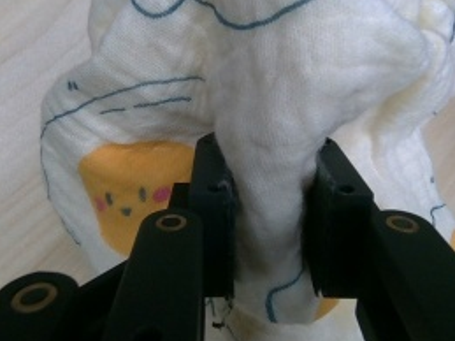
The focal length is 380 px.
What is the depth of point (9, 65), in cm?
17.7
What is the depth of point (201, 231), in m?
0.069
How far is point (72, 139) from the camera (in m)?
0.106
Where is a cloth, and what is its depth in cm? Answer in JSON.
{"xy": [278, 34], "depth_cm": 7.7}
